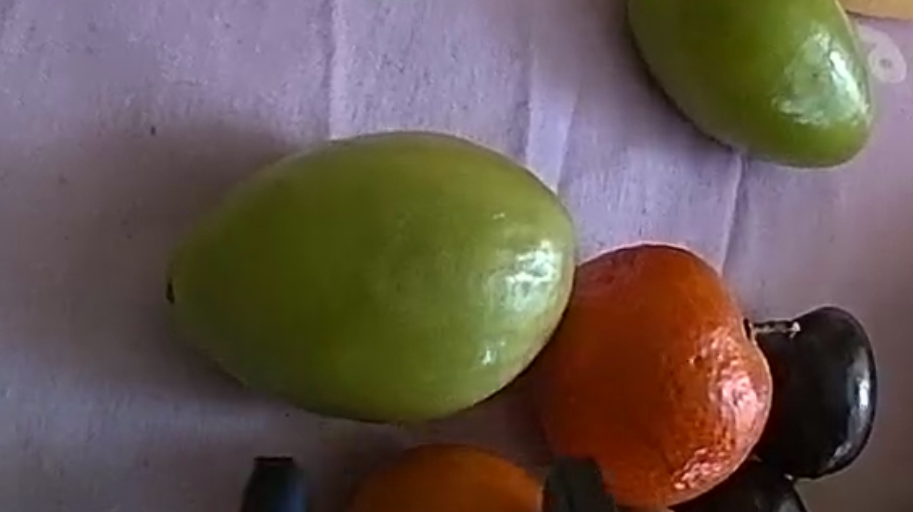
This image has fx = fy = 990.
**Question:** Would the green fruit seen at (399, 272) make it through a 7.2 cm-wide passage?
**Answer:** yes

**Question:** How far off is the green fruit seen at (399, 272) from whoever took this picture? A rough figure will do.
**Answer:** Estimated at 12 cm.

